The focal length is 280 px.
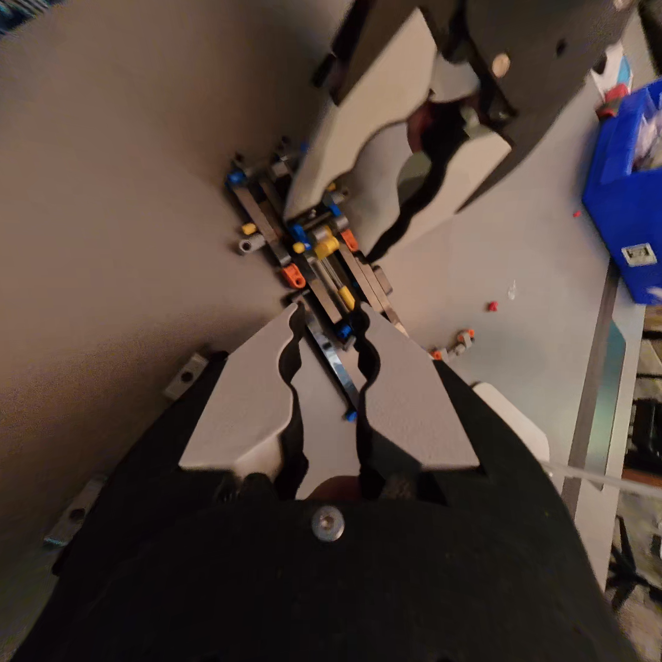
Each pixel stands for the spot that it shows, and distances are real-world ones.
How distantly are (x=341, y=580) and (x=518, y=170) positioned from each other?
0.421m

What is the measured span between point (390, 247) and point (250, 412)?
14.5cm

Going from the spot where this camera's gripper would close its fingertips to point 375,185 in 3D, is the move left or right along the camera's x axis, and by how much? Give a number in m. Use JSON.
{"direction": "right", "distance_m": 0.035}

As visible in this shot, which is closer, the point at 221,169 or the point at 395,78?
the point at 395,78

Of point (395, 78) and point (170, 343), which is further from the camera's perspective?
point (170, 343)

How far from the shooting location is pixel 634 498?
7.784 feet

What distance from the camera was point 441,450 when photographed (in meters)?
0.066

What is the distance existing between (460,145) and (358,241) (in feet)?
0.278

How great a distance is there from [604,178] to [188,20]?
50.5cm

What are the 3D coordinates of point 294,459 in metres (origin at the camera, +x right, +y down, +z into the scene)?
(-0.022, 0.079, 0.171)

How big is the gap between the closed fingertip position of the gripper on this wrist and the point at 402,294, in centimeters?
9.5

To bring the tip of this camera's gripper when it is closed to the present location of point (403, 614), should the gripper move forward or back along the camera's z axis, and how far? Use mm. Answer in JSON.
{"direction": "back", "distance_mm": 113}

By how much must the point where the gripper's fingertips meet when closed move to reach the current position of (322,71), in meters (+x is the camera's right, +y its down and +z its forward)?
(-0.007, -0.162, 0.037)

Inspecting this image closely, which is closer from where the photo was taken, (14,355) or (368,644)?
(368,644)

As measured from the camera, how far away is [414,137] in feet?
0.594

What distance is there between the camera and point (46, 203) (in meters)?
0.122

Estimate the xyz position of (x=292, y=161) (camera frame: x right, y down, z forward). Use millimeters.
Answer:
(-23, -103, 168)

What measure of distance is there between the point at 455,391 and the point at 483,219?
0.270 metres

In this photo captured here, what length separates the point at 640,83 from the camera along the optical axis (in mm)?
640

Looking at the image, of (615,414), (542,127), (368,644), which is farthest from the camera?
(615,414)

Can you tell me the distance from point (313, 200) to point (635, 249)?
555 millimetres

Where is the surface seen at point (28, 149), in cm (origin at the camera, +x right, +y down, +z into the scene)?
(-13.1, -7.9, 12.0)

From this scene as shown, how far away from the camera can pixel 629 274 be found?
1.531 ft

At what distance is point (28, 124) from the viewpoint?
12.1cm

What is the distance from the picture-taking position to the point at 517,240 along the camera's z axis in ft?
1.037

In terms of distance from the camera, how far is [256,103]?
17.2 centimetres

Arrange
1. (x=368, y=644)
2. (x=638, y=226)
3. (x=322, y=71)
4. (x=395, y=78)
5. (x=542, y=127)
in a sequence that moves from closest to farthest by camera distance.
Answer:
1. (x=368, y=644)
2. (x=395, y=78)
3. (x=542, y=127)
4. (x=322, y=71)
5. (x=638, y=226)
